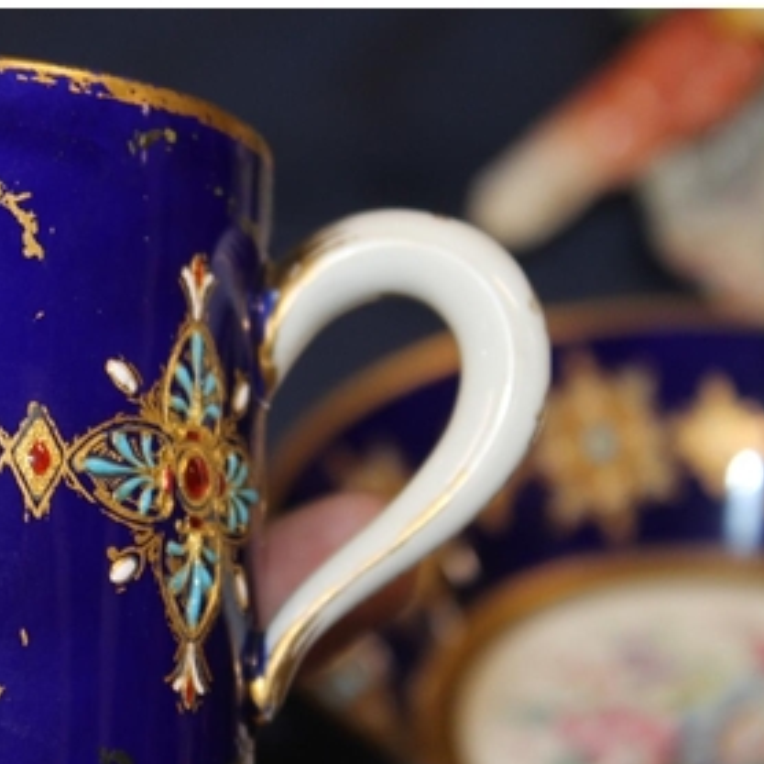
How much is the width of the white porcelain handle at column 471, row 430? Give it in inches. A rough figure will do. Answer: 1
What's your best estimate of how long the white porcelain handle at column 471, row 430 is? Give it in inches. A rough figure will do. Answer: 2
